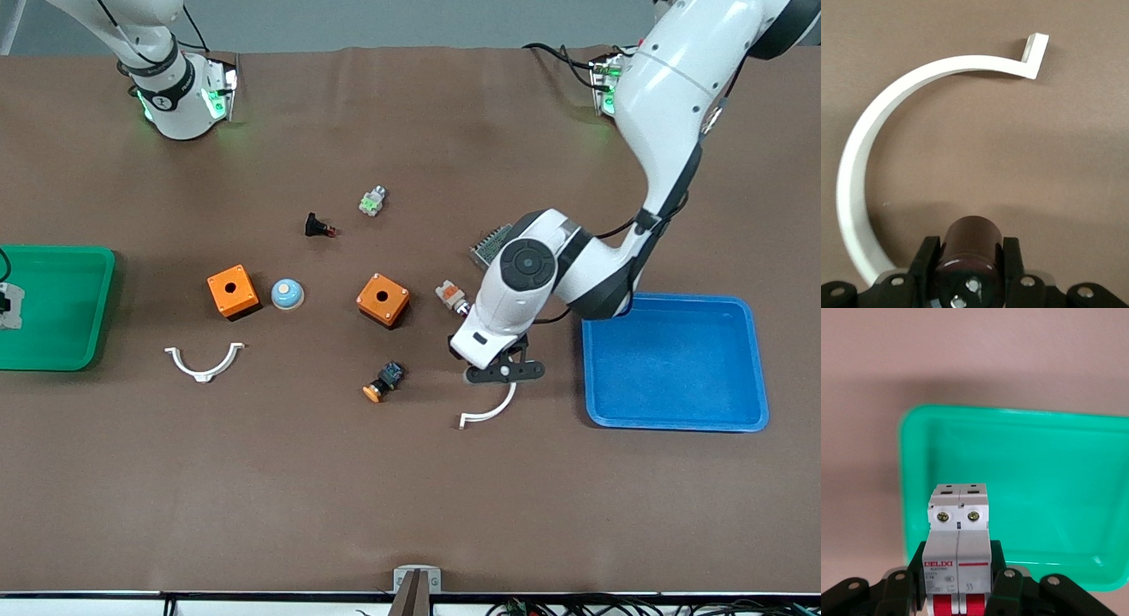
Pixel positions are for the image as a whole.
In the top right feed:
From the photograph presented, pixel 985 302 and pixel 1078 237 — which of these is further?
pixel 1078 237

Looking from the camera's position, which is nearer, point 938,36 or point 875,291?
point 875,291

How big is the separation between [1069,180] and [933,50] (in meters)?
0.116

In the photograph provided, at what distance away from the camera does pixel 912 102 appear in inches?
7.76

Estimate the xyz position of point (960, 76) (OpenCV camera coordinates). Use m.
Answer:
(-0.009, -0.047, 0.197)

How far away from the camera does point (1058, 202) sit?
0.682 ft

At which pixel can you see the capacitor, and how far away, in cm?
(969, 263), 12.0 cm

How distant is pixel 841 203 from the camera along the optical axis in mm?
181

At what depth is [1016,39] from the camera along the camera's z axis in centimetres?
19.7

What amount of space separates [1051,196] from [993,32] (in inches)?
4.24

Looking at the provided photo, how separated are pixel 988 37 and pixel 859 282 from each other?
0.562 feet

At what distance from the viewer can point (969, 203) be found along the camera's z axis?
0.206 m

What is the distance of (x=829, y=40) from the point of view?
0.196 m

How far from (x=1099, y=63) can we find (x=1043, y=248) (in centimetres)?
12.2

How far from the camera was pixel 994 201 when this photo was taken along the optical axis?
0.206 metres

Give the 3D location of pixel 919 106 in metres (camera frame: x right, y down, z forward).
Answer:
(-0.033, -0.029, 0.199)

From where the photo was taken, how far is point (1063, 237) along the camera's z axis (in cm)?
21.0

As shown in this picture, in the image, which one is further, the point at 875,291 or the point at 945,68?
the point at 945,68
